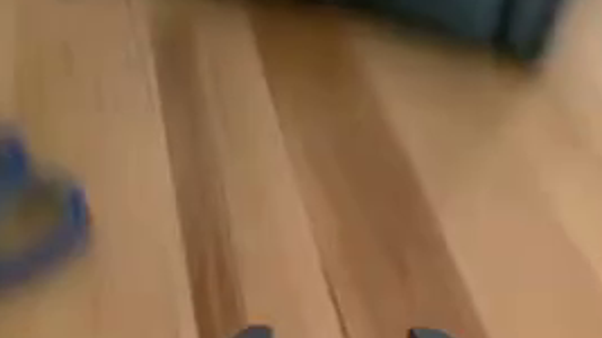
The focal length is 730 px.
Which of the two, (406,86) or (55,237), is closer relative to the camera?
(55,237)

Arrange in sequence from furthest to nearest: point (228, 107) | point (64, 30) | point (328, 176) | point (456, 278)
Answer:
1. point (64, 30)
2. point (228, 107)
3. point (328, 176)
4. point (456, 278)

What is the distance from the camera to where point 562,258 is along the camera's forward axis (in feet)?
0.811

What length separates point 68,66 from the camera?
319 mm

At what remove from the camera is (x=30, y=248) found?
9.77 inches

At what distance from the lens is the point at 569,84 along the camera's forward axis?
305 mm

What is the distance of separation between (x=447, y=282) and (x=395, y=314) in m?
0.022

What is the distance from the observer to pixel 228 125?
29.3 centimetres

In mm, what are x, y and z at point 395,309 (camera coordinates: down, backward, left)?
(46, -234, -30)

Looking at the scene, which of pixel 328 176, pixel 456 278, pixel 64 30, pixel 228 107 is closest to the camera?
pixel 456 278

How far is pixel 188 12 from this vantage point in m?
0.342

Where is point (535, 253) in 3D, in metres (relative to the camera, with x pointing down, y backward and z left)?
(0.029, -0.249, -0.079)

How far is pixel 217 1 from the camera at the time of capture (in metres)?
0.348

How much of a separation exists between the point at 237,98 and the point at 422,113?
75 mm

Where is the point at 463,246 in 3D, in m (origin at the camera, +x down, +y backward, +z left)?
(0.027, -0.251, -0.055)

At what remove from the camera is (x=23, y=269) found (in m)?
0.244

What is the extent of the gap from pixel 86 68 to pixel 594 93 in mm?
211

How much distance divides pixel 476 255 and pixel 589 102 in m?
0.093

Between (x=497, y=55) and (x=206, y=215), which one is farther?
(x=497, y=55)

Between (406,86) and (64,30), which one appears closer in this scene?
(406,86)

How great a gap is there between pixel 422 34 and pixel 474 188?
0.291 ft

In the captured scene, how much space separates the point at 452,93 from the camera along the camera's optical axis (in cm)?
30.2

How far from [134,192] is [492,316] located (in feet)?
0.440
